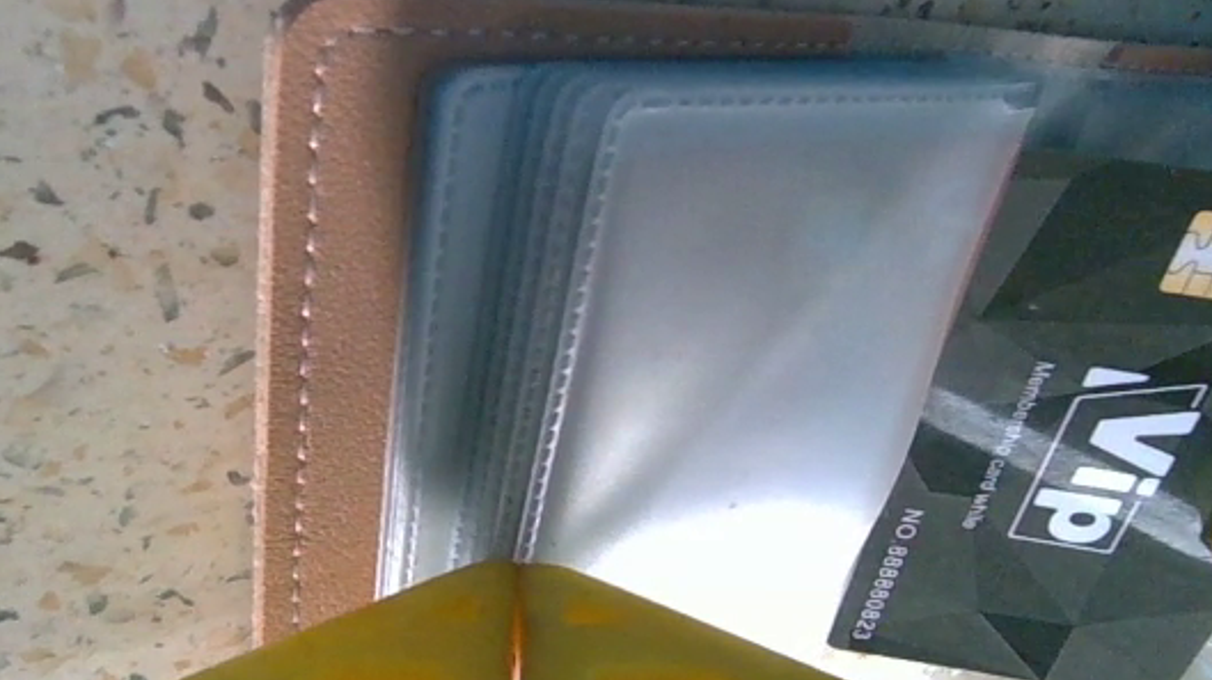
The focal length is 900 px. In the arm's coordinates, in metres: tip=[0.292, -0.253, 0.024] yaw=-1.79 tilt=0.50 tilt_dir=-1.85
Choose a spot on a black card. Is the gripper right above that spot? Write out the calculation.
Black card: at (1036, 548)
Going straight down, the gripper lands at: (461, 529)
Error right in the picture ≈ 0.079 m
Error up in the picture ≈ -0.019 m
Picture right, in the arm's axes = (cos(yaw), sin(yaw)) = (cos(-1.79), sin(-1.79)) = (-0.217, -0.976)
Picture up, in the arm's axes = (-sin(yaw), cos(yaw)) = (0.976, -0.217)
Move = error right × picture right + error up × picture up = 0.079 × (-0.217, -0.976) + (-0.019) × (0.976, -0.217) = (-0.036, -0.073) m
New position = tip + move = (0.292, -0.253) + (-0.036, -0.073) = (0.256, -0.326) m
Length of the move = √((-0.036)² + (-0.073)²) = 0.081 m
Lined up (within 0.02 m)? 0.081 ≥ 0.02, so no
